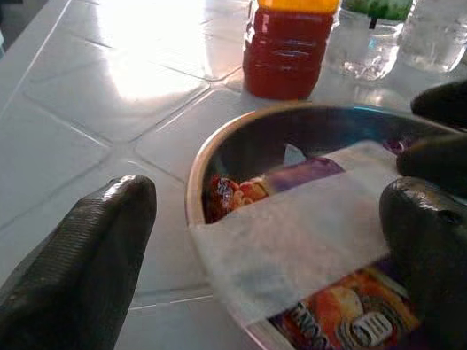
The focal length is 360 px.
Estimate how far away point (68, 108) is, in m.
0.24
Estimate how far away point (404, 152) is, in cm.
14.8
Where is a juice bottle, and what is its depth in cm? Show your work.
Pixel: (295, 0)
Opposite edges: (248, 22), (328, 33)
Size in pixels = √((328 - 248)² + (33 - 22)²) = 81 px
Real size ≈ 6.0 cm
Distance = focal length × real size / size in pixels = 360 × 6.0 / 81 = 26.7 cm
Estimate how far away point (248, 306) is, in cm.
9.4
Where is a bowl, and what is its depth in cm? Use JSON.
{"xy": [247, 146], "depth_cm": 16.6}
